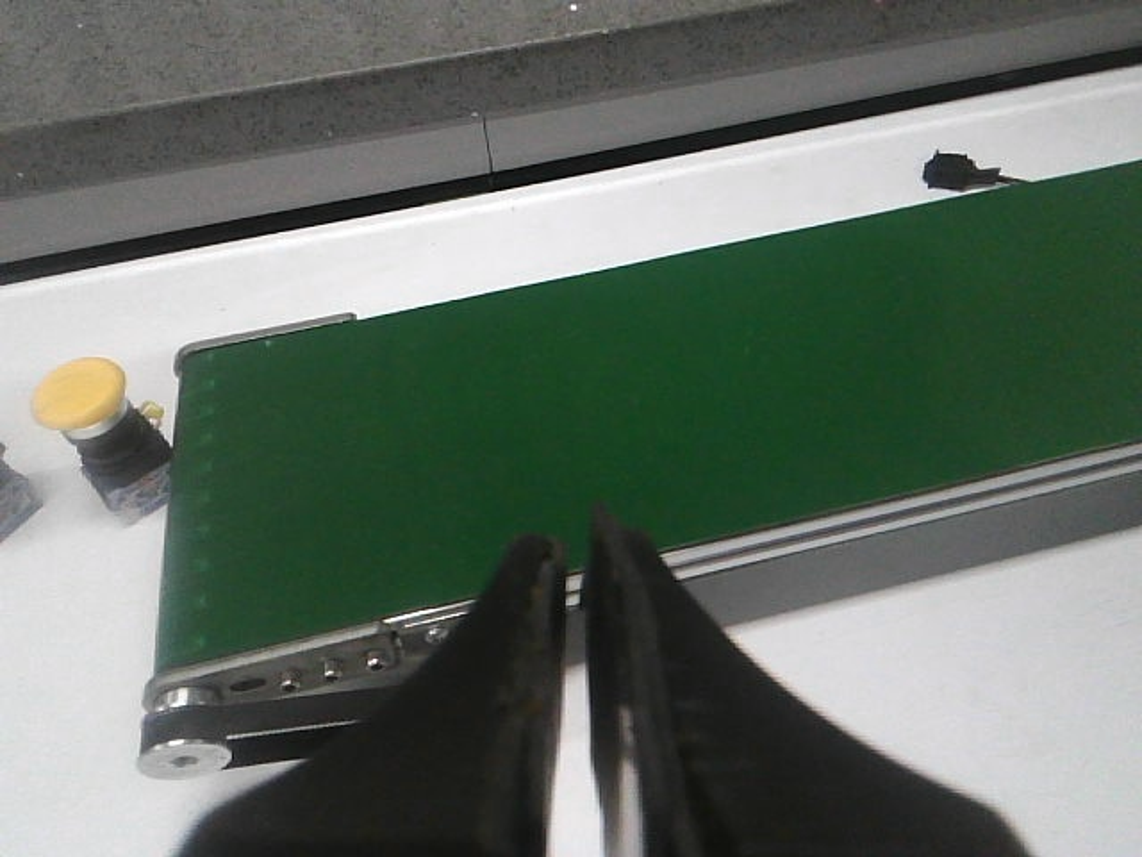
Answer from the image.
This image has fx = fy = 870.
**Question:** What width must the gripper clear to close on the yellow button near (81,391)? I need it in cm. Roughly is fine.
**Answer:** 4 centimetres

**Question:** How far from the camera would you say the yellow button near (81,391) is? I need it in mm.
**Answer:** 369 millimetres

